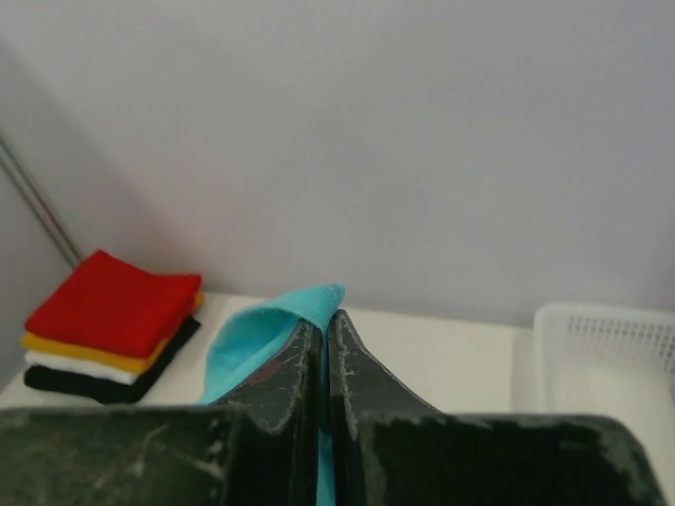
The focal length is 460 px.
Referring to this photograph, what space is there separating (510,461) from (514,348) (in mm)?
794

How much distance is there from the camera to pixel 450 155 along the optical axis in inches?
24.76

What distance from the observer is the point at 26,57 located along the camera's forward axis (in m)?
0.72

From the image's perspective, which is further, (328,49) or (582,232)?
(582,232)

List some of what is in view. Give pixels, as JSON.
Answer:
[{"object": "white plastic mesh basket", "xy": [661, 381]}]

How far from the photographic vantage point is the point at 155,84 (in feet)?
2.25

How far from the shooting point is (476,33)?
1.713ft

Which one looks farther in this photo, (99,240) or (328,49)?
(99,240)

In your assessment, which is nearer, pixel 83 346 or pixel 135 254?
pixel 83 346

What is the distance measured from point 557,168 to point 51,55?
769 millimetres

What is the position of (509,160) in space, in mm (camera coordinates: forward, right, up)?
(610, 231, 124)

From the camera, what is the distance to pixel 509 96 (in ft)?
1.83

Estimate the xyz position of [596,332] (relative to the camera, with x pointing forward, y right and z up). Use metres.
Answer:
(0.672, 0.385, -0.119)

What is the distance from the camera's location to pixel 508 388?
703mm

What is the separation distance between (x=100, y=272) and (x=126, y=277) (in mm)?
48

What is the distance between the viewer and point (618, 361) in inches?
27.21

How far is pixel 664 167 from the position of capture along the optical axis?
0.56 meters

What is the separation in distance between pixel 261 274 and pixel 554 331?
1.744 ft
